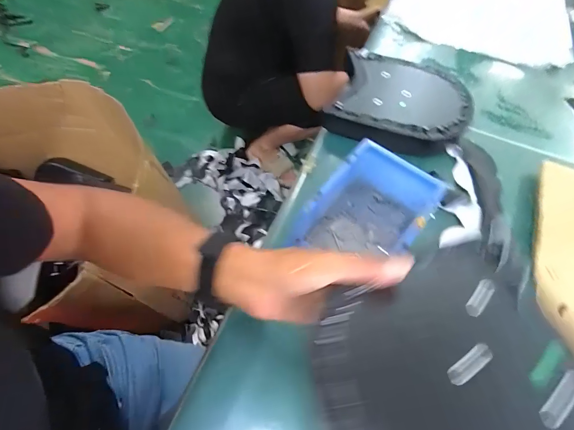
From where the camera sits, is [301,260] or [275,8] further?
[275,8]

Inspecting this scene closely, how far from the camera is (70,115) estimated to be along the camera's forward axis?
0.966 m

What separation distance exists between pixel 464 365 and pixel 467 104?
42.2 centimetres

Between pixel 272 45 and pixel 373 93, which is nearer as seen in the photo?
pixel 373 93

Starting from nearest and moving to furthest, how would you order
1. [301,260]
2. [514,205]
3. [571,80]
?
[301,260] → [514,205] → [571,80]

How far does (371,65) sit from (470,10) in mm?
475

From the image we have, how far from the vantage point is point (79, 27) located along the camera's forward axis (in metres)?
1.809

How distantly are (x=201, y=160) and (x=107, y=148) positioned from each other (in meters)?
0.386

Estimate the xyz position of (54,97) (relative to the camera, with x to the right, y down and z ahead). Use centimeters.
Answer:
(-69.4, -35.1, 92.9)

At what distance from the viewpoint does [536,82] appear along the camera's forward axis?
0.607 meters

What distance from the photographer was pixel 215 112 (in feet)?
4.495

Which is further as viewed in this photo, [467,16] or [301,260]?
[467,16]

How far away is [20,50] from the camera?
1.698m

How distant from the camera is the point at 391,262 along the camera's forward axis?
22.8cm

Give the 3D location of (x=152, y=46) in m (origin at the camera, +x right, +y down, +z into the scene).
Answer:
(-0.744, -0.931, 1.722)

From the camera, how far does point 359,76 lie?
0.503 metres

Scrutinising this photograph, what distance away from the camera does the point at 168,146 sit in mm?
1499

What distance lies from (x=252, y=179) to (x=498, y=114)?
822 millimetres

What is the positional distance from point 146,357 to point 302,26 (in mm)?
1193

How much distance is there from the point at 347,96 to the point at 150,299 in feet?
2.166

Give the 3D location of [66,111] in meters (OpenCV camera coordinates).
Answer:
(-0.677, -0.318, 0.957)

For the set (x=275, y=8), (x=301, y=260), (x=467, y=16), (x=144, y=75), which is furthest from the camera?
(x=144, y=75)

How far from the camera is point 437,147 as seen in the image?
500mm
